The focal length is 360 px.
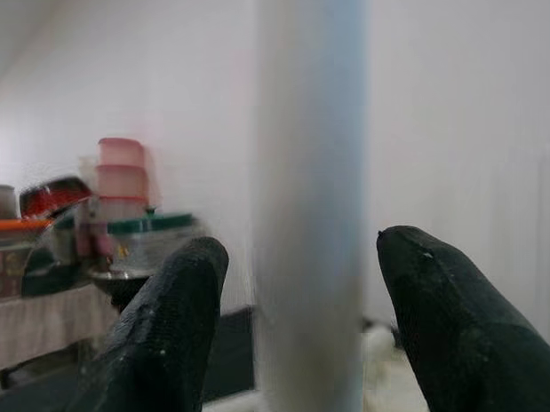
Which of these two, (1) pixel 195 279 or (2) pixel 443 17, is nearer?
(1) pixel 195 279

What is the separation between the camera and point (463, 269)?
0.069 m

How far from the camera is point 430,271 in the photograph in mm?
72

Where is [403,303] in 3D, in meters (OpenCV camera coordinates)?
(0.029, 0.022, 0.080)

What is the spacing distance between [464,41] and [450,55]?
4.1 cm

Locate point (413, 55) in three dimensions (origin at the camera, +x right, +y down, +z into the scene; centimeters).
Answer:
(34.3, -37.2, 88.1)

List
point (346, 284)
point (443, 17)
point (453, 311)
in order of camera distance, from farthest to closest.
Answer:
point (443, 17), point (346, 284), point (453, 311)

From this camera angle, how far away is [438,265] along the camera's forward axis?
0.234ft

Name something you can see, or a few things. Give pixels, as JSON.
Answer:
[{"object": "leg", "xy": [308, 205]}]

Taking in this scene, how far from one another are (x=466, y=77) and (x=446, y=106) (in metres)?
0.078

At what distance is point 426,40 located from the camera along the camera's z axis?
0.868 m

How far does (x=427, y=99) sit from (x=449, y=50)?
12.3cm

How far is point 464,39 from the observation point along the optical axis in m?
0.840

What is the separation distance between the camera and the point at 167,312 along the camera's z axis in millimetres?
67

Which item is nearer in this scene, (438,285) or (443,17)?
(438,285)

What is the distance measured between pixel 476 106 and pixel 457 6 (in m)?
0.241

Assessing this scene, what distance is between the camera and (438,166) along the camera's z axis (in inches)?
34.12

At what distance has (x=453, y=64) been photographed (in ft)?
2.784
